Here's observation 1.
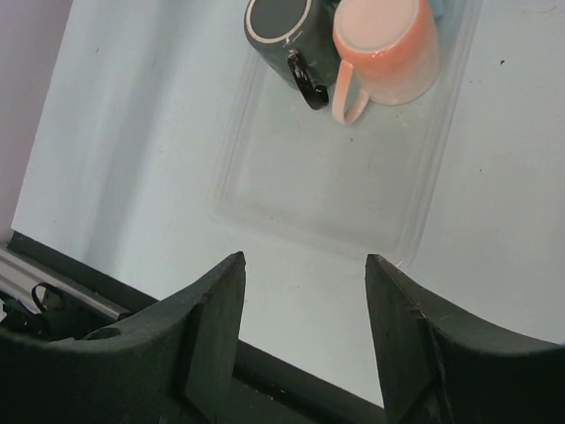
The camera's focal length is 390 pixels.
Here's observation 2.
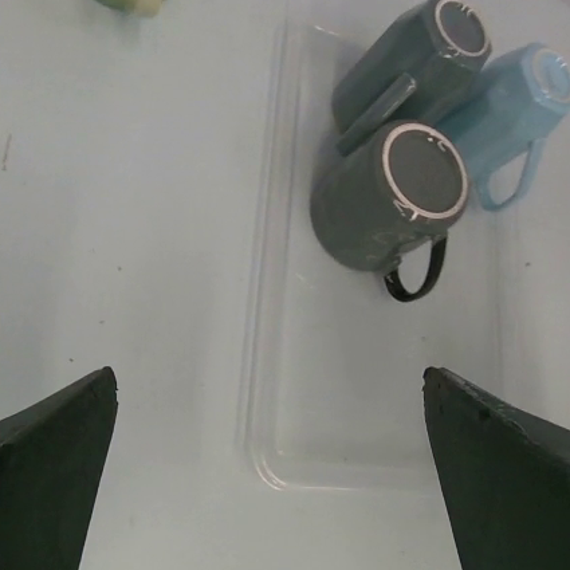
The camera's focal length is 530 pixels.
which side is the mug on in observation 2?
right
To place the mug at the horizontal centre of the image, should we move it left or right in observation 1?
left
